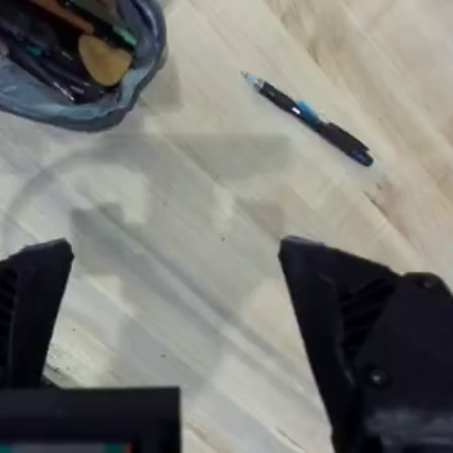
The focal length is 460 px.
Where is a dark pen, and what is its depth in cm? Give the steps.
Position in the image: (308, 116)
Edges: (248, 73), (373, 161)
Size in pixels = sqrt((373 - 248)^2 + (161 - 73)^2) = 153 px
Actual size ≈ 14.2 cm
Distance from the camera = focal length * actual size / size in pixels = 460 * 14.2 / 153 = 42.7 cm
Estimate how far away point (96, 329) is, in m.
0.43
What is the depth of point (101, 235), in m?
0.41
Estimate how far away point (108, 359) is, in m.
0.44
